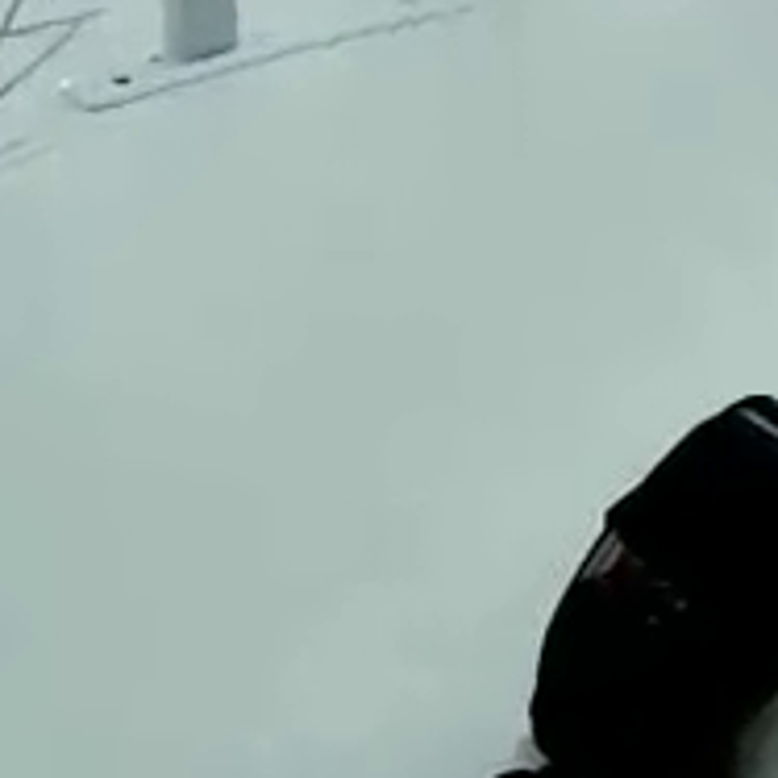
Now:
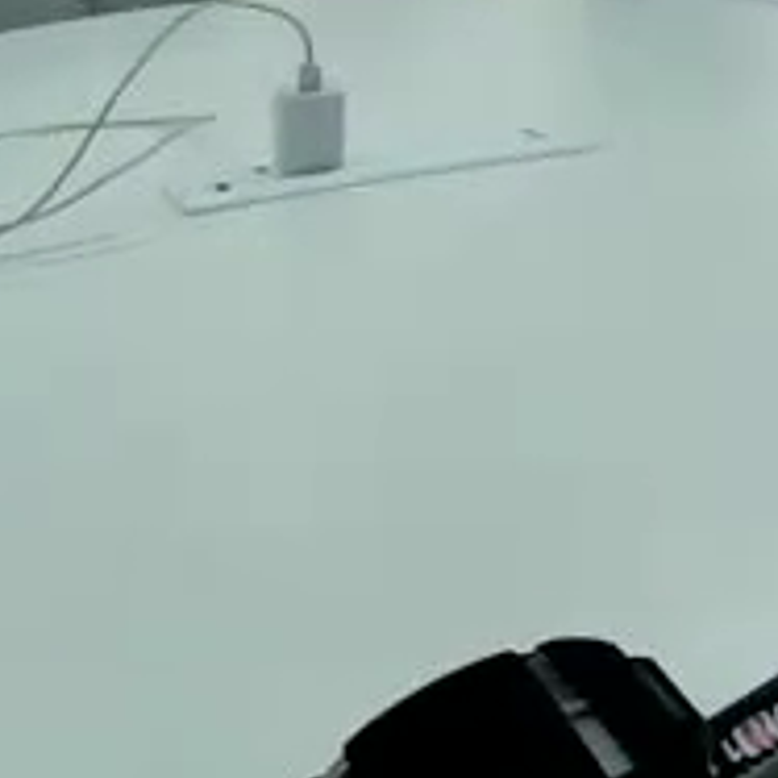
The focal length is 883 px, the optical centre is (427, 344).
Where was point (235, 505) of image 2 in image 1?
[265, 378]
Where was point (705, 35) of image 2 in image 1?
out of view
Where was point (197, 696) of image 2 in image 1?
[310, 571]
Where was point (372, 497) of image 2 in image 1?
[398, 346]
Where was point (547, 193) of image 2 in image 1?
[440, 53]
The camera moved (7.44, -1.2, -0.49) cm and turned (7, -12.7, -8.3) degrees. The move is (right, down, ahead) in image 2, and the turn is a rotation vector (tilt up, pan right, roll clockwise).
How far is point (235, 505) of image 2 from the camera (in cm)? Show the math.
Same point in image 1: (265, 378)
Lens distortion: small
Corrected for the turn = (265, 378) rotated by (-7, 12.7, 8.3) degrees = (450, 476)
Shift in x = 450 - 235 = 215 px
Pixels from centre = 450 - 427 = 23 px
Depth = (focal length * move right - pixels from centre * move ahead) / shift = (883 * 7.44 - 23 * (-0.49)) / 215 = (6569.52 - (-11.27)) / 215 = 6580.79 / 215 = 30.6 cm
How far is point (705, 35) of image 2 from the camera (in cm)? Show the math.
Same point in image 1: out of view, so can't triangulate
Depth ~ 100.4 cm
